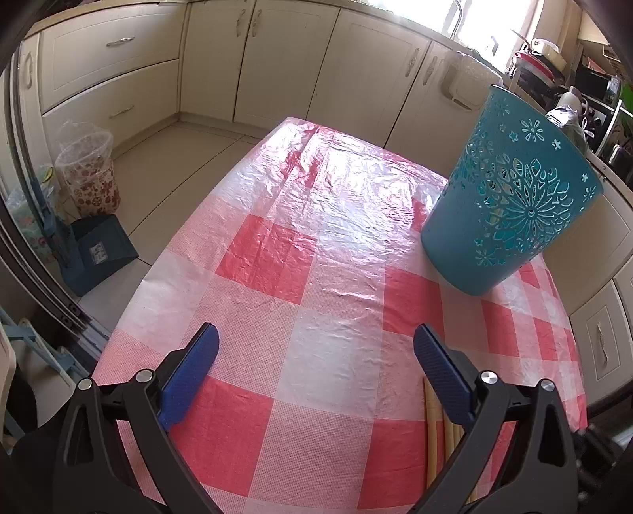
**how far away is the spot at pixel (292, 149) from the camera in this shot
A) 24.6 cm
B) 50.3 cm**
A

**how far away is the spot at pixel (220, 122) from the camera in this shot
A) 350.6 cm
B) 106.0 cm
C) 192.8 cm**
B

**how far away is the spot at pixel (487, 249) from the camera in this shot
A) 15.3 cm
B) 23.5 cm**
A

